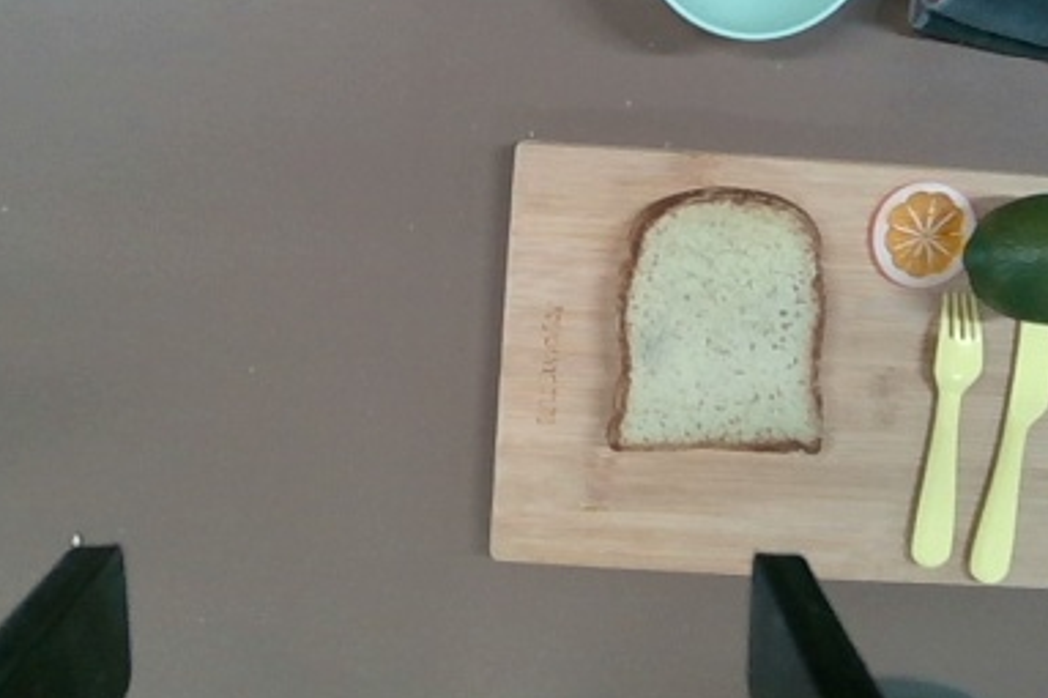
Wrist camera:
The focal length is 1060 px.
> Return the name of the smaller real object: the orange slice at (923, 228) or the bread at (721, 286).
the orange slice
> If the orange slice at (923, 228) were slid to the wooden cutting board at (575, 502), which way would it move in the image, down or up?
down
> In the frame, which way do you look from the yellow fork at (959, 359) to find the wooden cutting board at (575, 502): down or up?
down
> The bread at (721, 286) is the target. Which way does the orange slice at (923, 228) have to move in the image to reach it, right or left?
left
> Which side of the image would the yellow fork at (959, 359) move toward on its way to the bread at (721, 286), the left or the right?
left
> In the wrist camera image, does the wooden cutting board at (575, 502) need to be moved right or left to be at the yellow fork at (959, 359)?
right
